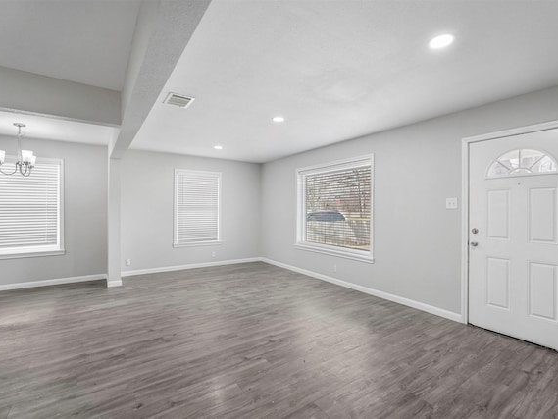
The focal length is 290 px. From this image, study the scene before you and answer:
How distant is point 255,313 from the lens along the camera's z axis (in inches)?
150

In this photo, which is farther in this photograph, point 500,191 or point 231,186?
point 231,186

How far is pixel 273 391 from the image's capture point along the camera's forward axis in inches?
85.0

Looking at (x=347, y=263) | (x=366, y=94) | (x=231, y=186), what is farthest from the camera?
(x=231, y=186)

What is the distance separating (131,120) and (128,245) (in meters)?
3.64

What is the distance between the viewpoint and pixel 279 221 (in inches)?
273

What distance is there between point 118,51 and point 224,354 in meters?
2.90

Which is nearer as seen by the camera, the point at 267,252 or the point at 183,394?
the point at 183,394

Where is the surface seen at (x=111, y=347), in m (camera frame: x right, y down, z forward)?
(-1.65, 1.37, 2.89)

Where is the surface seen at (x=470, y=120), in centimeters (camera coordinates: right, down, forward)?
(229, -107, 332)

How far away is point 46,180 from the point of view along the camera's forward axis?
17.5 ft

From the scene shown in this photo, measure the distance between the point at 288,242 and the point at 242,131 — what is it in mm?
2999

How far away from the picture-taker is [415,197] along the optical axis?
12.9 feet

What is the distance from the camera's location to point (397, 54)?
7.21ft

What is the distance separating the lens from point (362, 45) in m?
2.09

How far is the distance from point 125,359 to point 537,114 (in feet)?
15.3

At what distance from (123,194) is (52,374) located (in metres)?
4.05

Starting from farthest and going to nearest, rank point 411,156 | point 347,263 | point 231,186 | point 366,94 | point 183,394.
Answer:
point 231,186
point 347,263
point 411,156
point 366,94
point 183,394

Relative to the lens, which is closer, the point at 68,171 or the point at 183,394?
the point at 183,394

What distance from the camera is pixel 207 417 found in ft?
6.23

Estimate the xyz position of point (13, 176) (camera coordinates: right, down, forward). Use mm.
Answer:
(-4580, -577, 5103)

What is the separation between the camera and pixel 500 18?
1.76m

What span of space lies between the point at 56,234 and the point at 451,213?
6.59 meters
